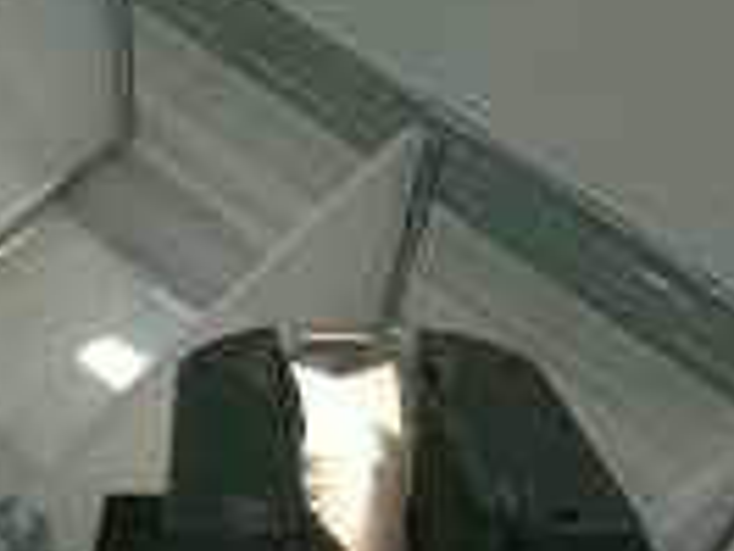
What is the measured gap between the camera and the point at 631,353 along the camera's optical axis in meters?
0.165

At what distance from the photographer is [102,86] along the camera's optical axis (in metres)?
0.165

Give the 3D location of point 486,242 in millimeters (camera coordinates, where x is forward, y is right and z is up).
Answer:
(172, 16, 4)

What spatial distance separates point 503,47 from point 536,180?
0.069 m

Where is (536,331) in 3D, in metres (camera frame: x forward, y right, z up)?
(0.165, 0.022, -0.008)

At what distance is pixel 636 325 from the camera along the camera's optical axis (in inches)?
5.24

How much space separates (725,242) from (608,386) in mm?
31

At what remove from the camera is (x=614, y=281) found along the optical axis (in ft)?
0.431

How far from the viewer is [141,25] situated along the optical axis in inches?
7.22

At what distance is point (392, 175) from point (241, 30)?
2.9 centimetres

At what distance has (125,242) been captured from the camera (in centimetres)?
16.9

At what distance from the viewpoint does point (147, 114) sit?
0.590ft

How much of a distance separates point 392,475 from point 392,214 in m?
0.047

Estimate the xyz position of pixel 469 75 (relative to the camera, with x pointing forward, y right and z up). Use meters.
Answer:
(0.191, 0.015, 0.031)

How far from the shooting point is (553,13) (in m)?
0.201

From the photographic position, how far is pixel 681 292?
0.417ft

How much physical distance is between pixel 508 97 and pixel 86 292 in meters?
0.071
